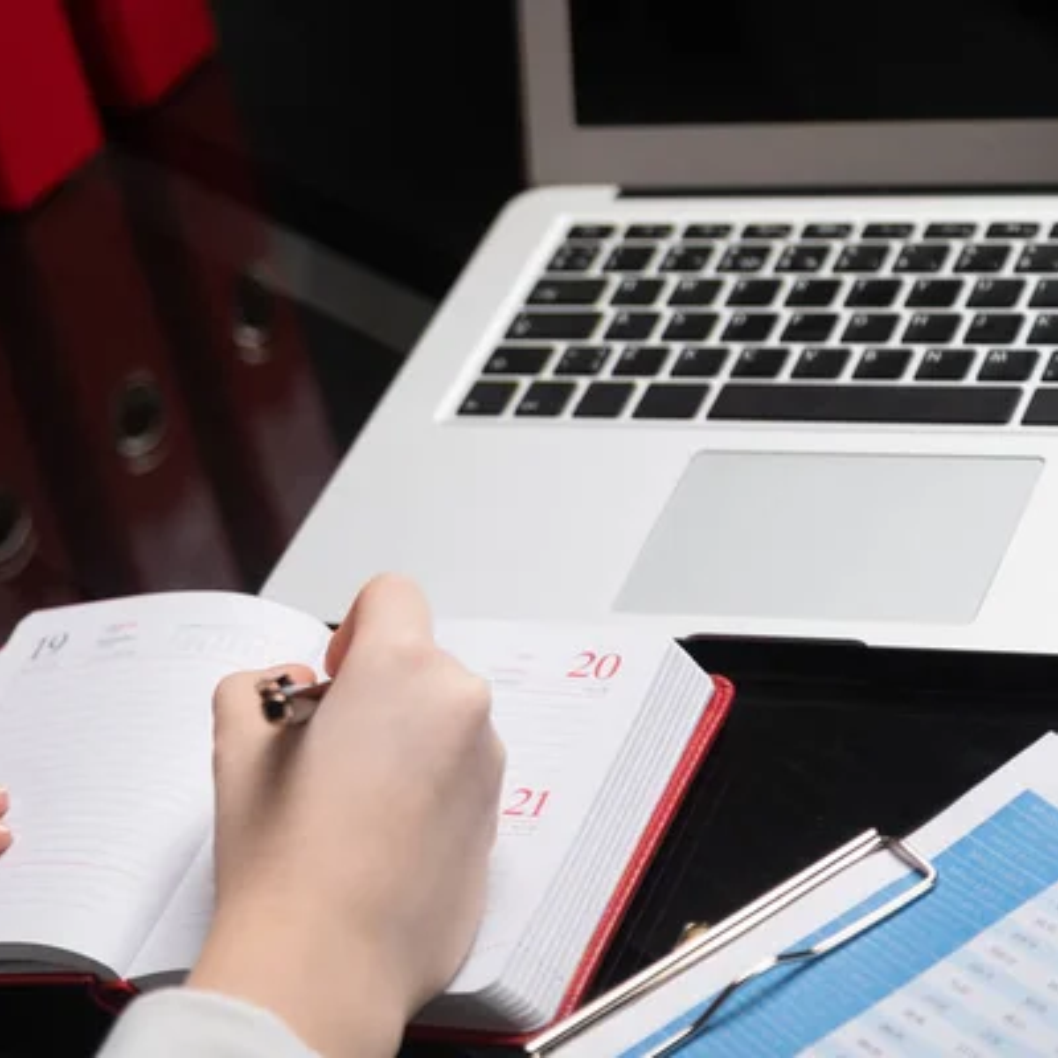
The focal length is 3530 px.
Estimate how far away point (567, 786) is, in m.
0.851
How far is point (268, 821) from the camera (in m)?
0.818
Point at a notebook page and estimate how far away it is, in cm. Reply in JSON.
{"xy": [540, 776], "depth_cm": 85.8}
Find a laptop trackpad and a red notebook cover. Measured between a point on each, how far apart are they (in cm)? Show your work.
Laptop trackpad: at (834, 538), depth ≈ 93.6 cm
Red notebook cover: at (435, 1032), depth ≈ 81.9 cm
Offset across the image ≈ 16.0 cm
Depth offset = 93.6 - 81.9 = 11.7 cm
Distance = √(offset across the image² + depth offset²) = √(16.0² + 11.7²) = 19.8 cm
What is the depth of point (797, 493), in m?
0.961
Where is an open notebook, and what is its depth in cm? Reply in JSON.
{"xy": [152, 800], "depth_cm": 87.6}
